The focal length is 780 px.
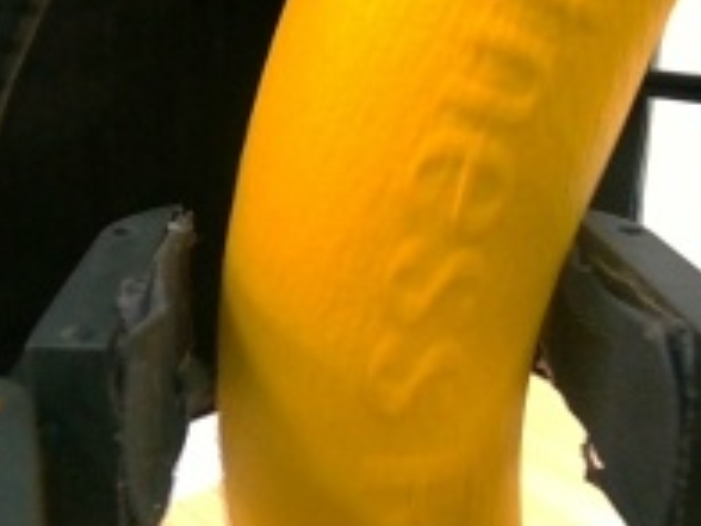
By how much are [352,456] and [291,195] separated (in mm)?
28

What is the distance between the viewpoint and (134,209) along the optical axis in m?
1.201

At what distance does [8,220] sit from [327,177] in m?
1.117

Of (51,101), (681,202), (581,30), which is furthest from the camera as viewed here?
(681,202)

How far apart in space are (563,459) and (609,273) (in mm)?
482

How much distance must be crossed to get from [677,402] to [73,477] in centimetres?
5.9

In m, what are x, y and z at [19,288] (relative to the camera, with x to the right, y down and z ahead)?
(-0.490, 0.037, 1.123)

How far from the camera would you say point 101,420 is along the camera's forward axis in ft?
0.244

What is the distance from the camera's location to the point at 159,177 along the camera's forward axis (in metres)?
1.209

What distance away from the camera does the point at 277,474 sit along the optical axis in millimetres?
85

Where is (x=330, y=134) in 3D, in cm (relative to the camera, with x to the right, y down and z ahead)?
(-0.2, -1.2, 7.5)

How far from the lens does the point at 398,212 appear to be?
0.074m

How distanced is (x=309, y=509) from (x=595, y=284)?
0.040 meters

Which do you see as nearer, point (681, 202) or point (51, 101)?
point (51, 101)

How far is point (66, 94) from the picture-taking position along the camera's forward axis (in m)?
1.070

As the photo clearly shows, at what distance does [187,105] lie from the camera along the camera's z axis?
1197 mm

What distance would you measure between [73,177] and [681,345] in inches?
44.80

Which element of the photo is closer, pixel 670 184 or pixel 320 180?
pixel 320 180

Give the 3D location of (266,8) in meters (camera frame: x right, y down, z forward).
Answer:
(-0.137, -0.410, 1.229)

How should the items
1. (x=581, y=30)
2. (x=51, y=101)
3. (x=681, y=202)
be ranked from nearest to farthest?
(x=581, y=30) → (x=51, y=101) → (x=681, y=202)

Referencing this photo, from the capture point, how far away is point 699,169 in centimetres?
168.7

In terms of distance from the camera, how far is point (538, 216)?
3.07 inches

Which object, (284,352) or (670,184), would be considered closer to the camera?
(284,352)
